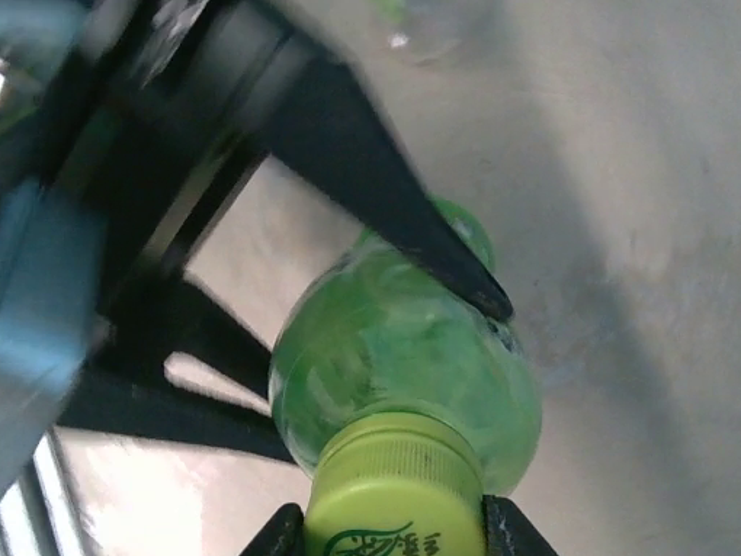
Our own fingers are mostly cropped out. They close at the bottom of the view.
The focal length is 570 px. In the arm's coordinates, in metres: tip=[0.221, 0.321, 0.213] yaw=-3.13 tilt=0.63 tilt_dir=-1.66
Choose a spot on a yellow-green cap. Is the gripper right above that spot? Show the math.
Yellow-green cap: pixel (393, 521)
Where the gripper would land: (396, 530)
Error right in the image ≈ -0.002 m
Error up in the image ≈ 0.003 m
Image right, in the arm's axes = (cos(yaw), sin(yaw)) = (cos(-3.13), sin(-3.13)) = (-1.000, -0.012)
Image up, in the arm's axes = (-sin(yaw), cos(yaw)) = (0.012, -1.000)
Move = error right * image right + error up * image up = -0.002 * (-1.000, -0.012) + 0.003 * (0.012, -1.000) = (0.002, -0.003) m
New position = tip + move = (0.221, 0.321) + (0.002, -0.003) = (0.223, 0.318) m
Length of the move = sqrt(0.002^2 + (-0.003)^2) = 0.004 m
Lined up (within 0.02 m)? 0.004 < 0.02, so yes
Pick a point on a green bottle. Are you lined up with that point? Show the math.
Green bottle: pixel (406, 397)
Where the gripper would land: (396, 530)
Error right in the image ≈ 0.002 m
Error up in the image ≈ 0.023 m
Image right, in the arm's axes = (cos(yaw), sin(yaw)) = (cos(-3.13), sin(-3.13)) = (-1.000, -0.012)
Image up, in the arm's axes = (-sin(yaw), cos(yaw)) = (0.012, -1.000)
Move = error right * image right + error up * image up = 0.002 * (-1.000, -0.012) + 0.023 * (0.012, -1.000) = (-0.002, -0.023) m
New position = tip + move = (0.221, 0.321) + (-0.002, -0.023) = (0.219, 0.298) m
Length of the move = sqrt((-0.002)^2 + (-0.023)^2) = 0.023 m
Lined up (within 0.02 m)? 0.023 >= 0.02, so no
